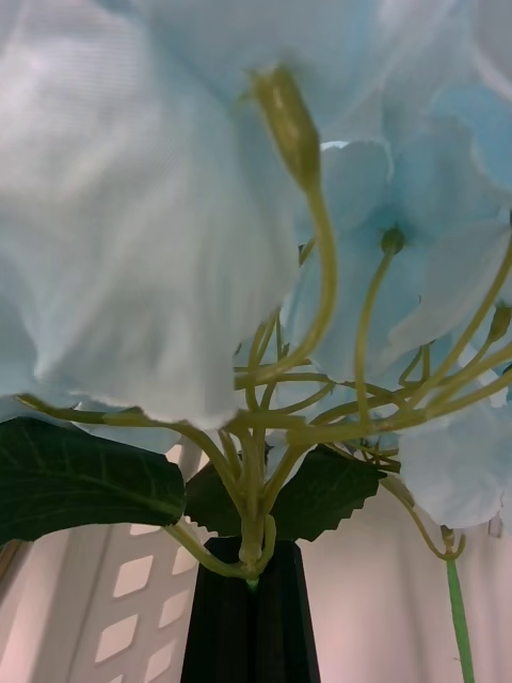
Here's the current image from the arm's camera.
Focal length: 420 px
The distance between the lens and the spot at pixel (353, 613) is 204 mm.
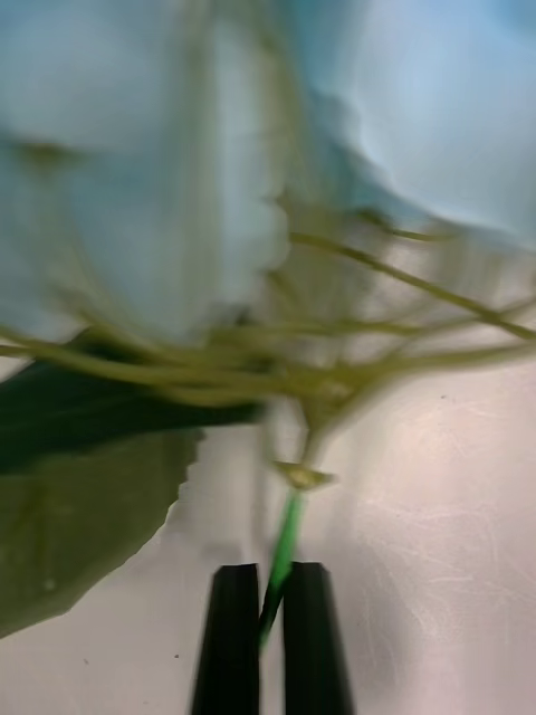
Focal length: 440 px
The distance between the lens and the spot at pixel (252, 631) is 81 mm.
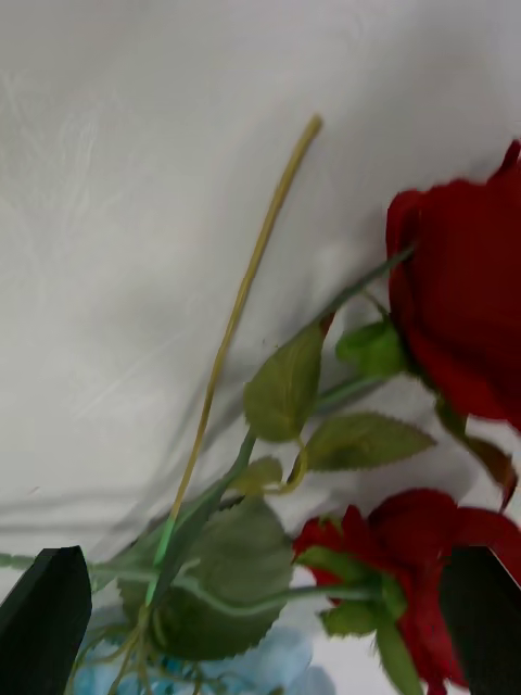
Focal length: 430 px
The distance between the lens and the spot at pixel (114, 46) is 109 mm.
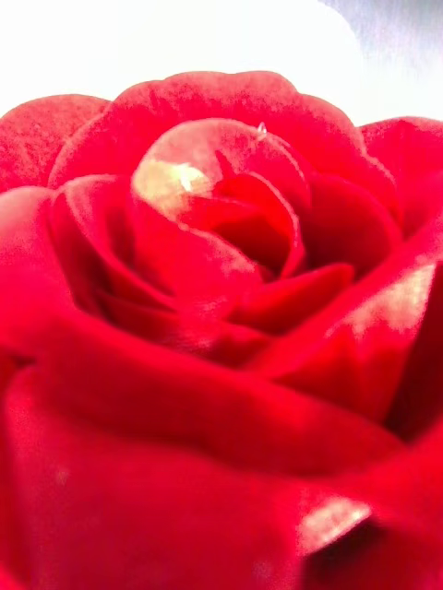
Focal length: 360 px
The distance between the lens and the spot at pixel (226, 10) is 294 mm.
